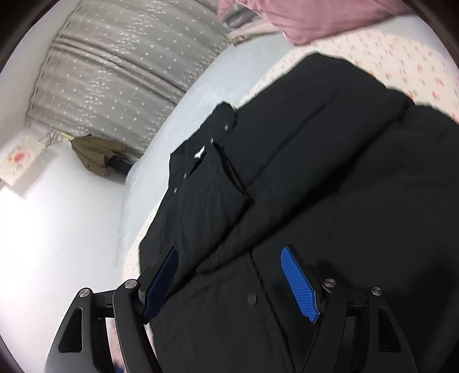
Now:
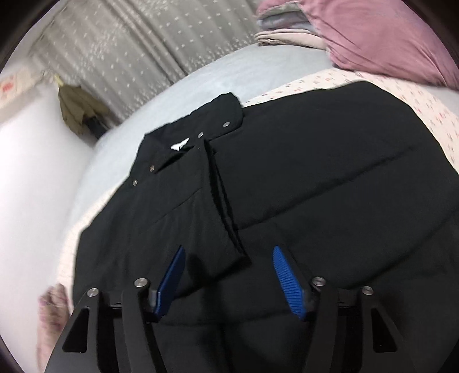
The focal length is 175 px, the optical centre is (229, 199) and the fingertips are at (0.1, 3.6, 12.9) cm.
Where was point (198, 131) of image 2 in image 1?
[209, 139]
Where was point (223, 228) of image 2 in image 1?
[236, 189]
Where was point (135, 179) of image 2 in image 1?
[175, 187]
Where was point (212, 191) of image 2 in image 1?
[225, 170]
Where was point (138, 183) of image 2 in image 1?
[178, 189]
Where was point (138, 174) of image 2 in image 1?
[176, 184]
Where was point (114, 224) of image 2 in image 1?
[168, 221]
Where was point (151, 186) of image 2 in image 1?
[188, 186]
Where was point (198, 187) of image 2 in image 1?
[216, 172]
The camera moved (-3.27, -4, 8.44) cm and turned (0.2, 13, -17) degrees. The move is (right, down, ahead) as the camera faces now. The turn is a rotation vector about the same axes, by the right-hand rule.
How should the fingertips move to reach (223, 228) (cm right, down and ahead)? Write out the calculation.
Same point in image 1: (236, 189)
Lens distortion: small
Without the rotation = (236, 189) rotated by (-0.2, -13, 17) degrees = (199, 186)
Disparity in y = 186 - 228 = -42 px
Pixels from centre = 186 - 199 = -13 px
Depth = (focal length * move down - pixels from centre * move ahead) / disparity = (175 * (-4) - (-13) * 8.44) / (-42) = (-700 - (-109.72)) / (-42) = -590.28 / (-42) = 14.1 cm
Right of the camera = (x - centre x) * depth / focal length = (223 - 229) * 14.1 / 175 = -0.5 cm
Down from the camera = (y - centre y) * depth / focal length = (228 - 199) * 14.1 / 175 = 2.3 cm
Offset = (right, down, depth) - fingertips = (-0.5, 2.3, 14.1) - (0.1, 3.6, 12.9) = (-0.6, -1.3, 1.2) cm
Would the fingertips close on that exact spot? maybe
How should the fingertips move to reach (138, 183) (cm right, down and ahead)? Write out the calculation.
Same point in image 1: (178, 189)
Lens distortion: large, but it mostly cancels out here
Without the rotation = (178, 189) rotated by (-0.2, -13, 17) degrees = (137, 167)
Disparity in y = 167 - 183 = -16 px
Pixels from centre = 167 - 199 = -32 px
Depth = (focal length * move down - pixels from centre * move ahead) / disparity = (175 * (-4) - (-32) * 8.44) / (-16) = (-700 - (-270.08)) / (-16) = -429.92 / (-16) = 26.9 cm
Right of the camera ≈ -15.5 cm
Down from the camera ≈ -2.6 cm
Offset = (right, down, depth) - fingertips = (-15.5, -2.6, 26.9) - (0.1, 3.6, 12.9) = (-15.6, -6.2, 14.0) cm
Would the fingertips close on that exact spot? no
